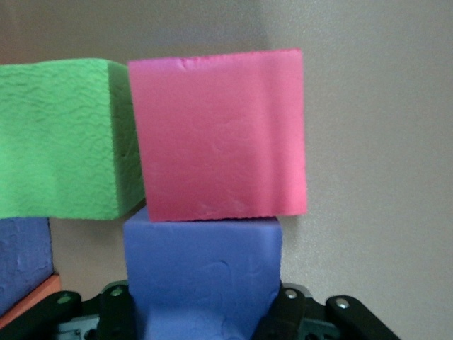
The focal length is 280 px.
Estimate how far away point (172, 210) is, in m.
0.10
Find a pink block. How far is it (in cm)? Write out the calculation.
Location: (219, 118)
Endpoints: (139, 142), (303, 131)
Apparent size = sqrt((303 - 139)**2 + (142 - 131)**2) = 164 px
Physical size ~ 5.7 cm
Distance from the camera = focal length * physical size / apparent size = 280 * 5.7 / 164 = 9.7 cm
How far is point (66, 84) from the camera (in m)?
0.09
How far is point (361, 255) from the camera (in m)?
0.16
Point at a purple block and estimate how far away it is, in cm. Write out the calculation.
Location: (203, 278)
Endpoints: (127, 272), (279, 280)
Apparent size = sqrt((279 - 127)**2 + (280 - 272)**2) = 152 px
Physical size ~ 5.8 cm
Distance from the camera = focal length * physical size / apparent size = 280 * 5.8 / 152 = 10.7 cm
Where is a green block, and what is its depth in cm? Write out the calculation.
Location: (69, 159)
Endpoints: (72, 59), (72, 217)
Apparent size = 217 - 59 = 158 px
Physical size ~ 5.7 cm
Distance from the camera = focal length * physical size / apparent size = 280 * 5.7 / 158 = 10.1 cm
